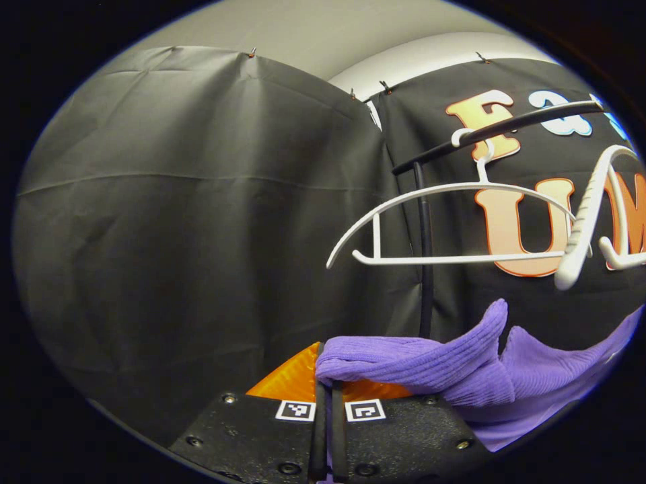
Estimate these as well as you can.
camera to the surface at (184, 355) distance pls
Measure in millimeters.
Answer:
280 mm
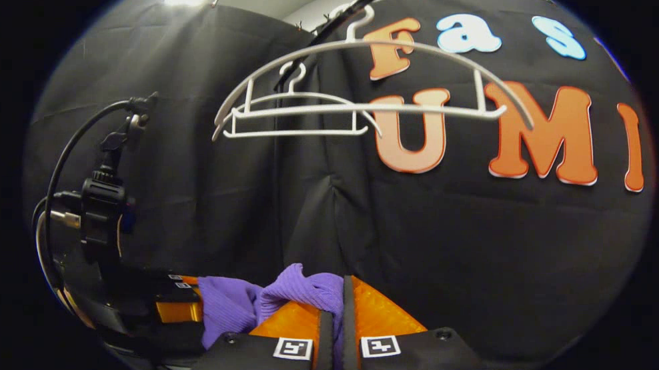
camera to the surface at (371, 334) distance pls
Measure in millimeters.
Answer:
67 mm
